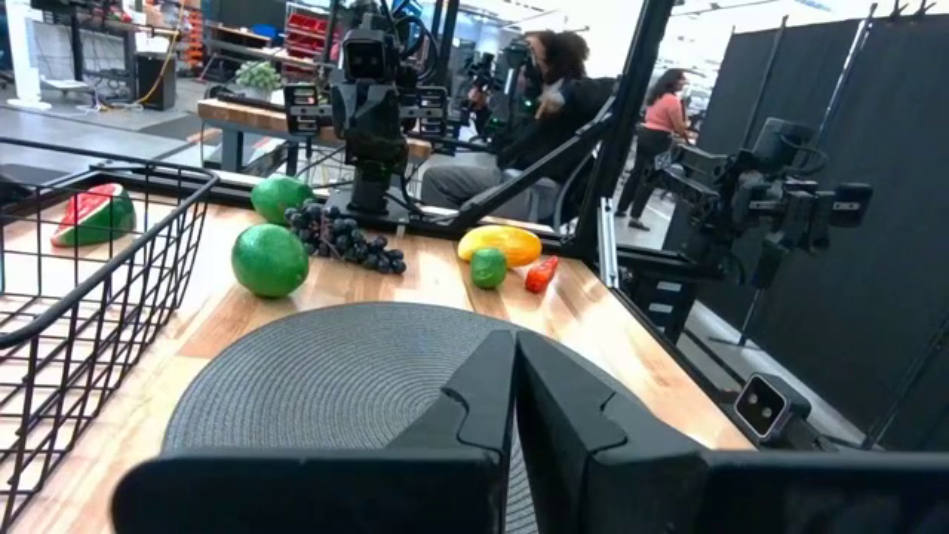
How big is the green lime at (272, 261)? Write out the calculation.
True span: about 7.0 cm
Endpoints: (232, 261), (307, 261)
Span in the image = 307 - 232 = 75 px
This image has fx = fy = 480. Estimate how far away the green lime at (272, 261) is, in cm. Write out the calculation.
Depth = focal length * true span / span in the image = 480 * 7.0 / 75 = 44.8 cm
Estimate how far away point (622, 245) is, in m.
0.860
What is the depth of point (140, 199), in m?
0.629
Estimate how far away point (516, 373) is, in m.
0.085
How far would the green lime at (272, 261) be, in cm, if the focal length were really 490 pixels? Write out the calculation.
Depth = focal length * true span / span in the image = 490 * 7.0 / 75 = 45.7 cm
